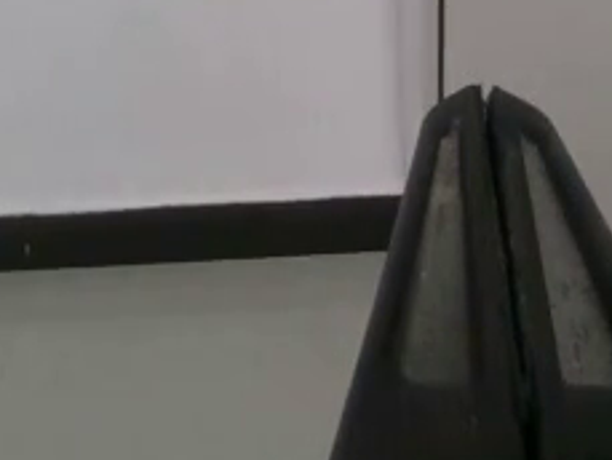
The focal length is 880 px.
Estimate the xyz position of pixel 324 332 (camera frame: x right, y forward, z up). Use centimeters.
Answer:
(1.9, 77.7, -8.9)

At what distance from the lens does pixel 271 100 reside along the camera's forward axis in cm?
74.8

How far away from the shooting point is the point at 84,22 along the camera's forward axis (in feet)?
2.32

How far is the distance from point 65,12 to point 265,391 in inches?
13.73

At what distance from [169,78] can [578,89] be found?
0.38 metres

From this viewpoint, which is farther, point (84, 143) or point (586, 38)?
point (84, 143)

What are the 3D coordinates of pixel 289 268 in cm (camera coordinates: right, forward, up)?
(-1.3, 82.0, -3.5)

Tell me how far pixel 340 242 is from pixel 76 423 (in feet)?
0.90

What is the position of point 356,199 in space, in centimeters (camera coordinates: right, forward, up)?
(4.8, 79.8, 2.9)

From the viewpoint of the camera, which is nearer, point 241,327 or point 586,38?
point 586,38

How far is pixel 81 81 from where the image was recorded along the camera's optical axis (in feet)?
2.42

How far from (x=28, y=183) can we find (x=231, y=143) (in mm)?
185

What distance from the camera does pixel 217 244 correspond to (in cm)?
82.2

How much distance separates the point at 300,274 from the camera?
2.686 feet

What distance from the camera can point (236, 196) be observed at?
0.81 m

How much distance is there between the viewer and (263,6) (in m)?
0.69

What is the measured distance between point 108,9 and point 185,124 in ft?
0.39

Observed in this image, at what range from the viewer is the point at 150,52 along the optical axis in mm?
722

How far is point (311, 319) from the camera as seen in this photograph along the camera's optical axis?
0.79 metres

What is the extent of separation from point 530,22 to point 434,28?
5.1cm
